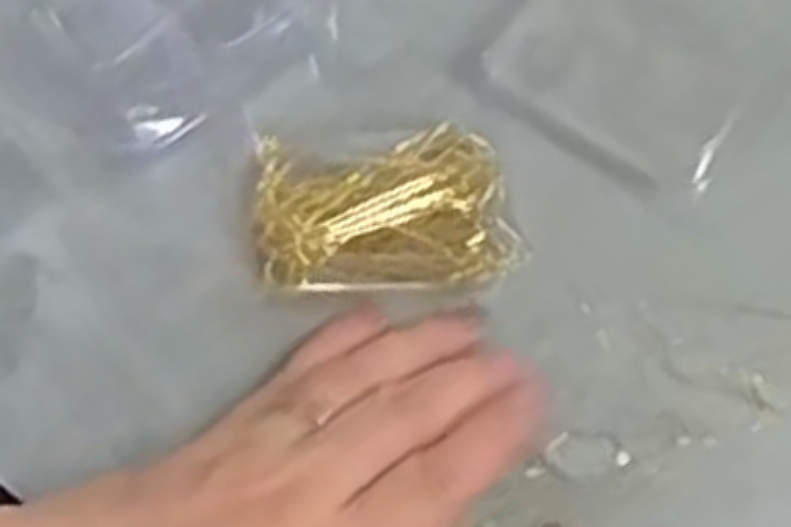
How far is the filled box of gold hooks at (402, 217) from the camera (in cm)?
42.4
